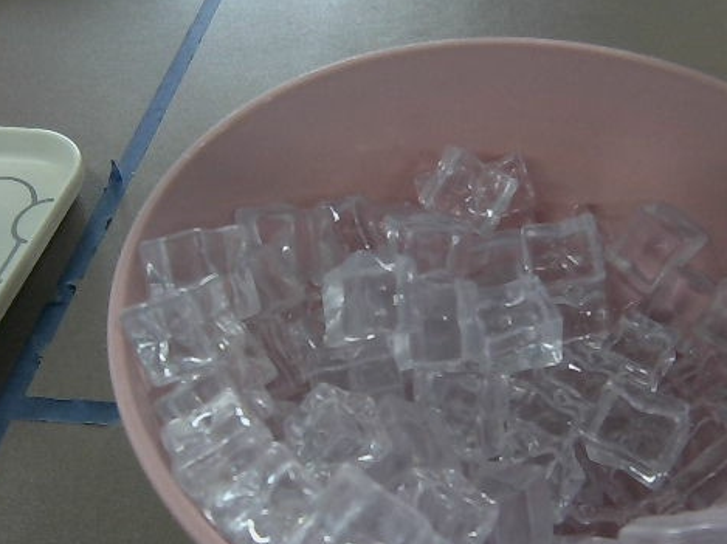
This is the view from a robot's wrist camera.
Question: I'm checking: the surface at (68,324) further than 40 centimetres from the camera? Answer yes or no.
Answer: no

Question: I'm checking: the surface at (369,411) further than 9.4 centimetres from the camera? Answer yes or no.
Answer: yes

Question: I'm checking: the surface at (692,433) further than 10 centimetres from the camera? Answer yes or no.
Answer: yes

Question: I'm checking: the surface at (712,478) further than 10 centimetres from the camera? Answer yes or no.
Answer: yes

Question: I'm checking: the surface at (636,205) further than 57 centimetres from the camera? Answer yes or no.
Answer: no

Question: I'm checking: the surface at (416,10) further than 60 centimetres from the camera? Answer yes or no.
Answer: no

